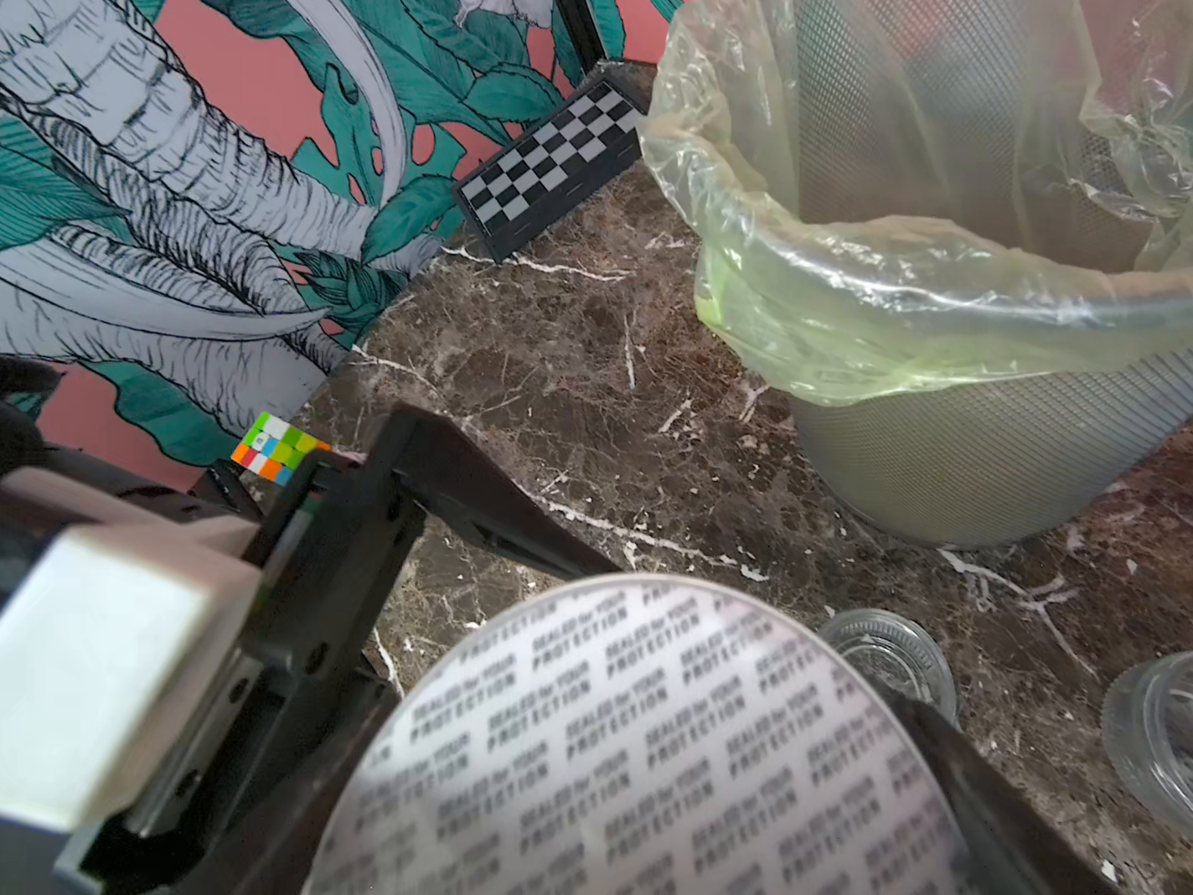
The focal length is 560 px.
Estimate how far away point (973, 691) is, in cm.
34.8
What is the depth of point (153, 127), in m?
0.523
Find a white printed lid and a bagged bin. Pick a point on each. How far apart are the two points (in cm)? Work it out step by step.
White printed lid: pixel (640, 739), depth ≈ 7.5 cm
Bagged bin: pixel (1042, 138), depth ≈ 33.7 cm
Difference across the image ≈ 30.9 cm
Depth difference = 33.7 - 7.5 = 26.2 cm
Total distance = √(difference across the image² + depth difference²) = √(30.9² + 26.2²) = 40.5 cm
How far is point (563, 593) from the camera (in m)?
0.087
